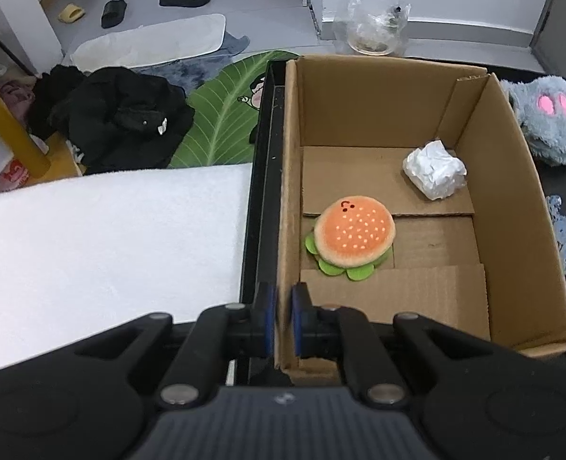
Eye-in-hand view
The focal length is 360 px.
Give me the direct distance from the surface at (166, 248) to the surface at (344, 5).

Close to 99.9 centimetres.

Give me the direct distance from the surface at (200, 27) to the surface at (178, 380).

Close to 142.1 centimetres.

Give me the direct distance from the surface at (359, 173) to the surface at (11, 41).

Close to 141.3 centimetres.

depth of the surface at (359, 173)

Its depth is about 28.1 centimetres.

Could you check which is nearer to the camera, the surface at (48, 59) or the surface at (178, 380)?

Closer: the surface at (178, 380)

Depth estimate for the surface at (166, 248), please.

About 27.6 centimetres.

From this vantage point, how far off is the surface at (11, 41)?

That's 88.6 centimetres.

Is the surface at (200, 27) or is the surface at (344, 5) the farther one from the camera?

That's the surface at (200, 27).

